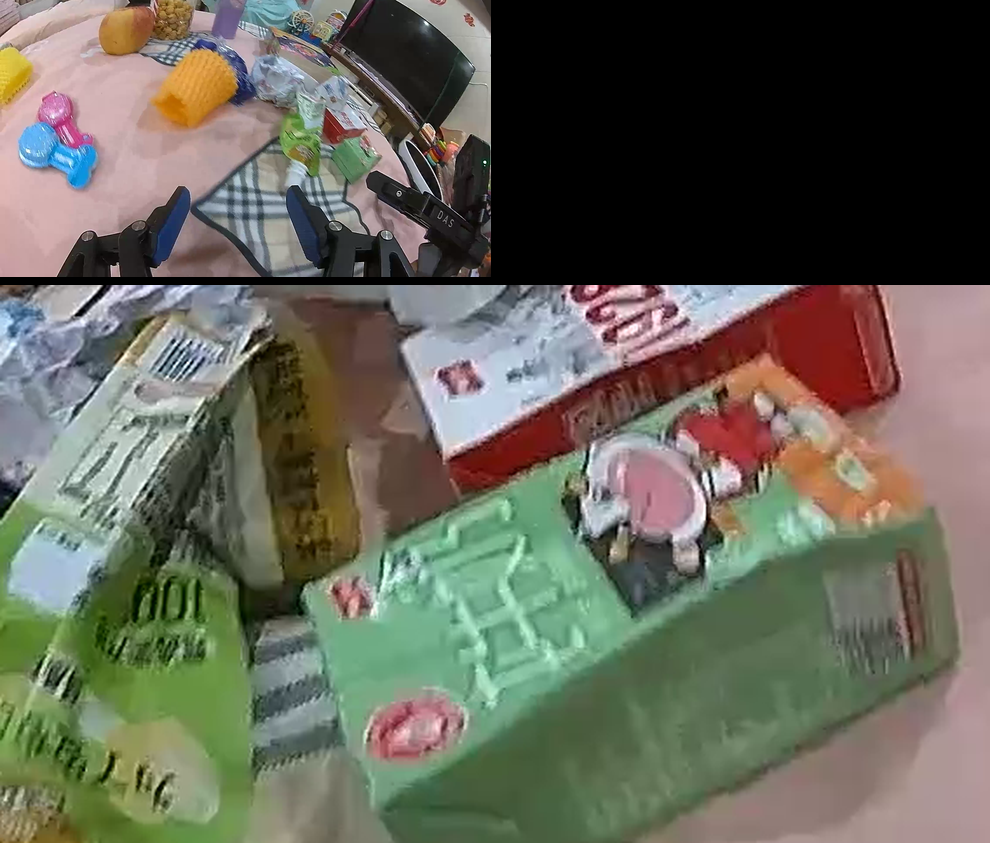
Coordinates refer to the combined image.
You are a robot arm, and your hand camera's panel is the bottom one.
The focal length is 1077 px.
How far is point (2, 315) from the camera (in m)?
0.238
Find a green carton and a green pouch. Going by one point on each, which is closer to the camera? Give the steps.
Green carton: pixel (640, 634), depth ≈ 13.3 cm
Green pouch: pixel (82, 739), depth ≈ 17.9 cm
Comparison: 13.3 < 17.9
Closer: green carton
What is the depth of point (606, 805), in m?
0.144
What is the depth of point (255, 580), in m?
0.211
